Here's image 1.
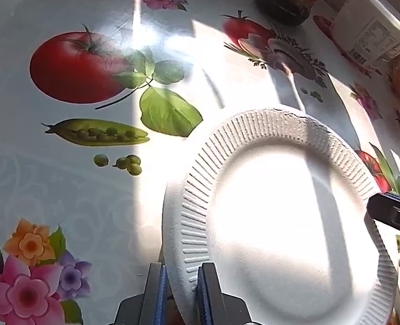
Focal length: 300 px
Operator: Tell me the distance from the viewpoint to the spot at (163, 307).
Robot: about 91 mm
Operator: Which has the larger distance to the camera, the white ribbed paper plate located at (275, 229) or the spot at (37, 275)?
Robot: the white ribbed paper plate located at (275, 229)
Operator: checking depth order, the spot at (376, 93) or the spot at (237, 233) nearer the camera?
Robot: the spot at (237, 233)
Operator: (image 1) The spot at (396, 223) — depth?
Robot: about 171 mm
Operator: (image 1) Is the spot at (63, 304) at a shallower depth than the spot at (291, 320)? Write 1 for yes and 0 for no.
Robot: 1
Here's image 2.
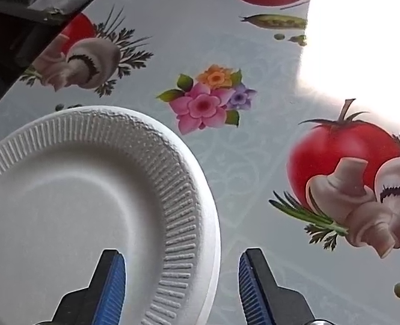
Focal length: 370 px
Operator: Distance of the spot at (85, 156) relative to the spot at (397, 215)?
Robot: about 171 mm
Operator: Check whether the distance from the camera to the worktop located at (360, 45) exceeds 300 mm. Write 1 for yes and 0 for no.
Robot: 0
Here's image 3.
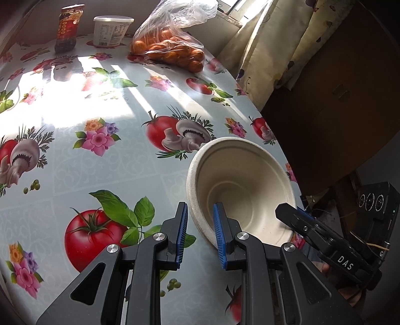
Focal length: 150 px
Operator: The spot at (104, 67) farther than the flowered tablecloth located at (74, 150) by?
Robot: about 85 mm
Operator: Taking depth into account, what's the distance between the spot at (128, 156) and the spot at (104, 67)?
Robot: about 223 mm
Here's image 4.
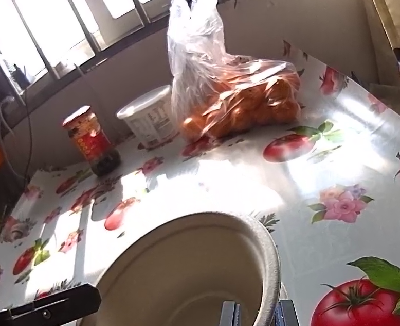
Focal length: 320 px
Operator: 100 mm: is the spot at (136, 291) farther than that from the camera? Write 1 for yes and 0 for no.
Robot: 1
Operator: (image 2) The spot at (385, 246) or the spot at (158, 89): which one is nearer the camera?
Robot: the spot at (385, 246)
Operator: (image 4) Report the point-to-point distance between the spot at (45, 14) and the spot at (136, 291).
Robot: about 810 mm
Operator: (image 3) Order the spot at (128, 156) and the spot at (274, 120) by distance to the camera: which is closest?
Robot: the spot at (128, 156)
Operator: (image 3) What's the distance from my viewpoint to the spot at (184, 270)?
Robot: about 129 mm
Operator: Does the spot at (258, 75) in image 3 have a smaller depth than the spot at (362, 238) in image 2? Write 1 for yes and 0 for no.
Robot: 0
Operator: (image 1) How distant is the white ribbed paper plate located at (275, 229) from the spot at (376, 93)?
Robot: about 284 mm
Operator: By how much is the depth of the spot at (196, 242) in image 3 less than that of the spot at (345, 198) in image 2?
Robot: 25 mm
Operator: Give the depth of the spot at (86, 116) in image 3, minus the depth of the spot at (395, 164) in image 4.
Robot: -118 mm
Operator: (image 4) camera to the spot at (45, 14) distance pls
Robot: about 716 mm
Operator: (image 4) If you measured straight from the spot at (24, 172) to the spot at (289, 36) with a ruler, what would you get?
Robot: about 815 mm
